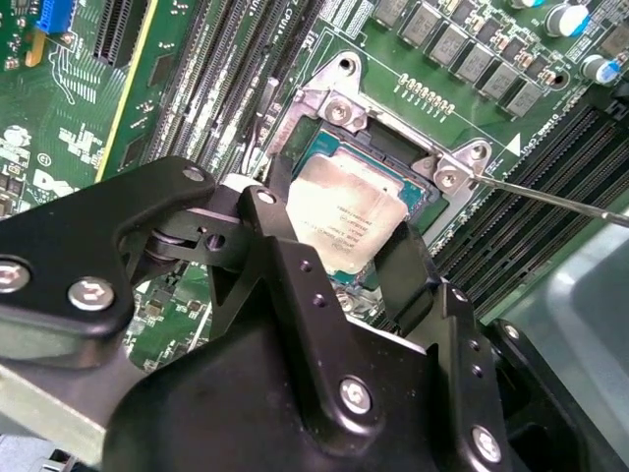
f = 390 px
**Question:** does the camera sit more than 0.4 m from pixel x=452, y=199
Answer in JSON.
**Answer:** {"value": false}

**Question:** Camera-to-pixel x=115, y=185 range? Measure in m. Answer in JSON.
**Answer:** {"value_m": 0.088}

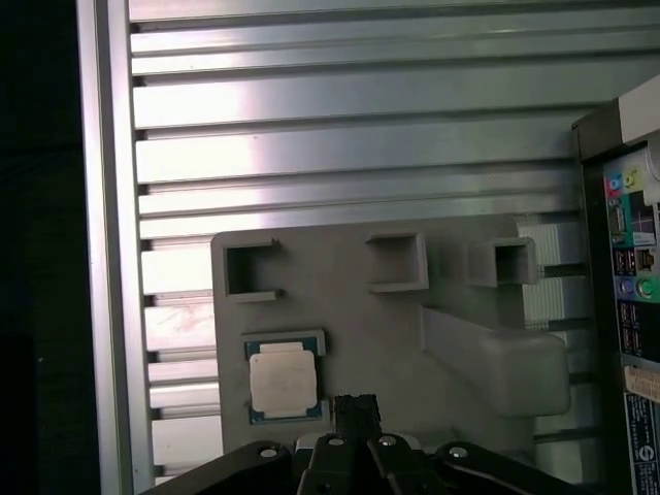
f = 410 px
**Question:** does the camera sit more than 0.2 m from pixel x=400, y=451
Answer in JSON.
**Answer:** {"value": false}

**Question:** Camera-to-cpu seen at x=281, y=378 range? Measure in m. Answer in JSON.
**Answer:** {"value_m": 0.267}

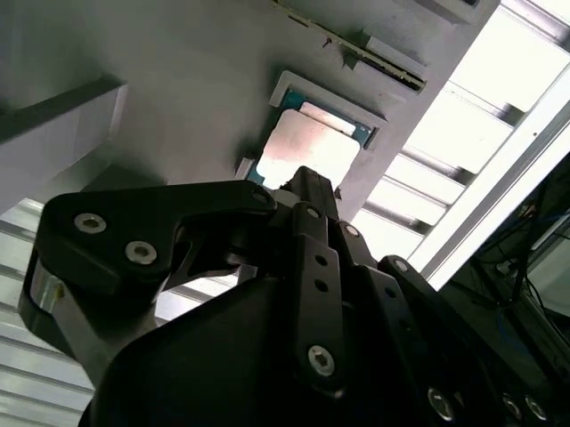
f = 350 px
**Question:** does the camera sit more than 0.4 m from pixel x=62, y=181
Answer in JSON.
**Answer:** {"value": false}

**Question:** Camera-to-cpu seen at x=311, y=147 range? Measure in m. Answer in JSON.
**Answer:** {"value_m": 0.174}

